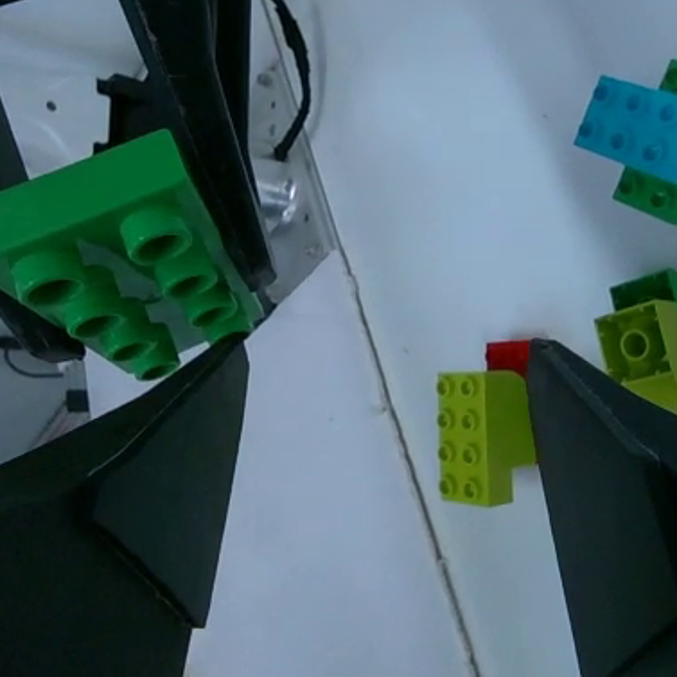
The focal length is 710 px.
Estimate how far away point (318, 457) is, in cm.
51.4
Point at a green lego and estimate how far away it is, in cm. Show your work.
Location: (106, 245)
Opposite edges: (30, 308), (209, 214)
Apparent size = sqrt((209 - 30)^2 + (308 - 214)^2) = 202 px
Physical size ≈ 2.8 cm
Depth = focal length * physical size / apparent size = 710 * 2.8 / 202 = 9.8 cm
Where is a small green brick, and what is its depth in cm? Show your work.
Location: (482, 417)
Opposite edges: (484, 372), (487, 505)
Apparent size = sqrt((487 - 484)^2 + (505 - 372)^2) = 133 px
Physical size ≈ 6.2 cm
Depth = focal length * physical size / apparent size = 710 * 6.2 / 133 = 33.1 cm
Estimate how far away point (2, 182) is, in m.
0.124
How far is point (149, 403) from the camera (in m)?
0.107
